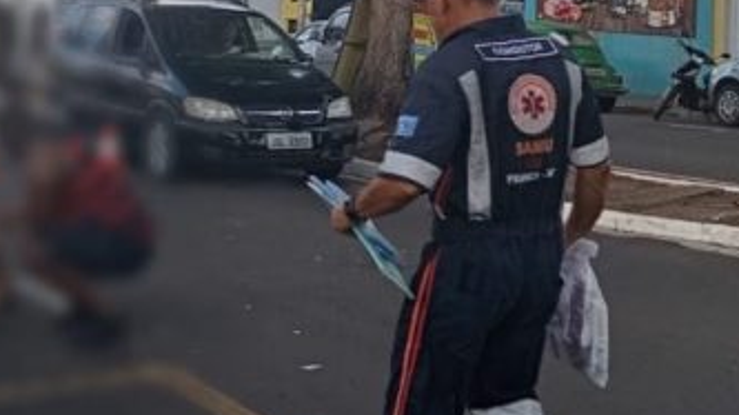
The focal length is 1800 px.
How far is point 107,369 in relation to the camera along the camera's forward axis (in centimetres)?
139

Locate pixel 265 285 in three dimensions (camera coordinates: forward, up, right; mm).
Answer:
(2536, -109, -147)

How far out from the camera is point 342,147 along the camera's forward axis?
13.0ft

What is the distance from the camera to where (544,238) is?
4.32 m

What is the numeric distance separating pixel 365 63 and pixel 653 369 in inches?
400

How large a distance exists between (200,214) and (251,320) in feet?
3.94

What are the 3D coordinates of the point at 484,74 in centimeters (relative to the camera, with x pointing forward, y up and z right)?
(424, 31, 27)

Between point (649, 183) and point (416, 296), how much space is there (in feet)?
29.4

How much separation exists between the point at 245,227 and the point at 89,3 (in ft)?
2.45

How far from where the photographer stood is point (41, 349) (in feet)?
4.41

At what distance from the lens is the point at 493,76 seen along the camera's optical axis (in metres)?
4.24

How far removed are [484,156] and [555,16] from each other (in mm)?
28253

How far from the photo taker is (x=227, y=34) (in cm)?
244

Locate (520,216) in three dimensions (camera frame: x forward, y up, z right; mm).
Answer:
(4277, -21, 355)

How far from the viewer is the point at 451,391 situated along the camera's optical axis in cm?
428

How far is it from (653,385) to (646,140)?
13424 mm

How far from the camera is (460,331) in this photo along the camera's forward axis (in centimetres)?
423

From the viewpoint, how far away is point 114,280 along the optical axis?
1.38m

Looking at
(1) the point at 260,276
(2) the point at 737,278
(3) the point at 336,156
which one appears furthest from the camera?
(2) the point at 737,278

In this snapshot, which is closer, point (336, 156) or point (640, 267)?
point (336, 156)

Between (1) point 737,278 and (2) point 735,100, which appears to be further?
(2) point 735,100

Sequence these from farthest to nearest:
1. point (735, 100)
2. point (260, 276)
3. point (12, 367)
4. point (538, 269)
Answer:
1. point (735, 100)
2. point (538, 269)
3. point (260, 276)
4. point (12, 367)
